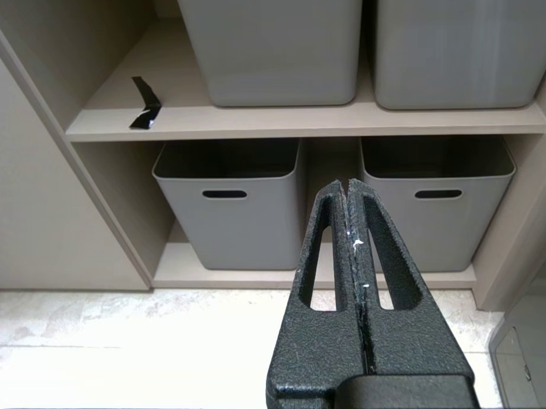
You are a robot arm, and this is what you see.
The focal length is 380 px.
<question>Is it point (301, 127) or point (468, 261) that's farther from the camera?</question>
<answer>Point (468, 261).</answer>
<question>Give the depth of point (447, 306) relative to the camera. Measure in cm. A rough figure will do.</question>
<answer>~86 centimetres.</answer>
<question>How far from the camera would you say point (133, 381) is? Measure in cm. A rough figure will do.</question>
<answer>~82 centimetres.</answer>
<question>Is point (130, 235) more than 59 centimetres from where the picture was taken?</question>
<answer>Yes.</answer>
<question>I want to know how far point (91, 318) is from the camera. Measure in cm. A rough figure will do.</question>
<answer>~93 centimetres.</answer>
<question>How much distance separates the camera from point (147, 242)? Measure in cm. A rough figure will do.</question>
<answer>~91 centimetres.</answer>
